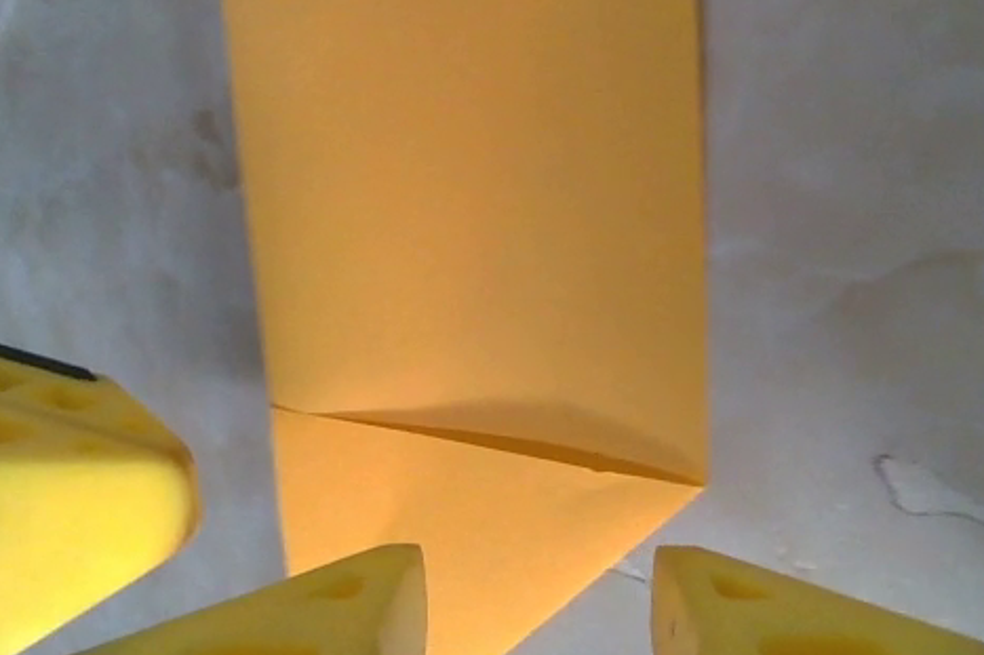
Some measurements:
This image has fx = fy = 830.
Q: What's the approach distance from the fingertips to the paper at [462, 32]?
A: 7.8 centimeters
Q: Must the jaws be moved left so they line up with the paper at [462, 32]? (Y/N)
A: Y
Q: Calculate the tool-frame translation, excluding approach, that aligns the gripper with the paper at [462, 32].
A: left 1.3 centimeters and up 4.8 centimeters
